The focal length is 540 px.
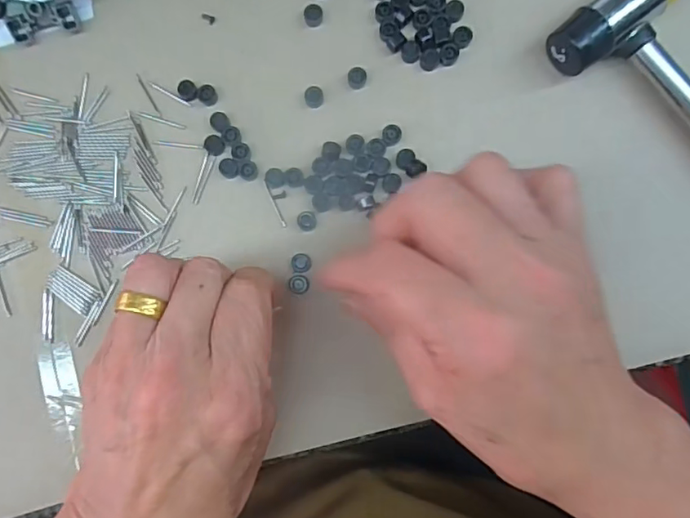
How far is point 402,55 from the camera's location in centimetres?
26.2

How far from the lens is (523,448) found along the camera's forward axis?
0.176 metres

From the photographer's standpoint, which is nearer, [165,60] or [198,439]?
[198,439]

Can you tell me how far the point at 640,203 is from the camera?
0.258 metres

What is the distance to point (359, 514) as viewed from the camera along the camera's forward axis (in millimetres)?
283

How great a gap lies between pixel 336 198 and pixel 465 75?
84 mm

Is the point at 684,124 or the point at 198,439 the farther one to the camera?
the point at 684,124

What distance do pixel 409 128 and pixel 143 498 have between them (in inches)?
7.60

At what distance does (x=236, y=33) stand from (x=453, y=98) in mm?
110

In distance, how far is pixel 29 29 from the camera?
25.8 centimetres

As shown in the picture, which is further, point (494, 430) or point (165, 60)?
point (165, 60)

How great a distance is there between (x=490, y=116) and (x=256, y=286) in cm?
14.1

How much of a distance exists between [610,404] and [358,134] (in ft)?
0.507

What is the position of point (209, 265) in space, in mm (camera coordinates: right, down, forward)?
(-51, 3, 200)

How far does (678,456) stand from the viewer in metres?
0.193

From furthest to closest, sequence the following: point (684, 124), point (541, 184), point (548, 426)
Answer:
point (684, 124) > point (541, 184) > point (548, 426)

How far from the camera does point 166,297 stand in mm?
193

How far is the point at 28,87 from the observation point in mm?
263

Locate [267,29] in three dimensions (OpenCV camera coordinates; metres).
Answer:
(-0.038, -0.112, 0.265)

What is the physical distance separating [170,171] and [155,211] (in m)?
0.020

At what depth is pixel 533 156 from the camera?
0.256 metres

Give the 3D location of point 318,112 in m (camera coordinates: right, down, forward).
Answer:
(-0.013, -0.070, 0.260)

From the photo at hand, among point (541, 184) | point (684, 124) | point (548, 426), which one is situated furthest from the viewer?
point (684, 124)
